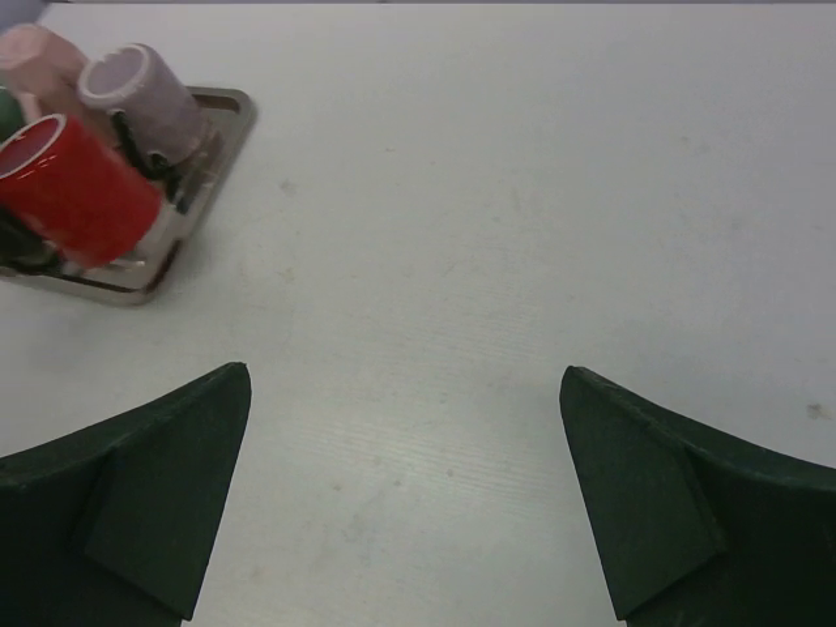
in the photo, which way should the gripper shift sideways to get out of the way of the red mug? right
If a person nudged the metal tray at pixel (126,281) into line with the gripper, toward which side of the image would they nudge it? right
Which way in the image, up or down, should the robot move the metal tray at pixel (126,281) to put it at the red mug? up
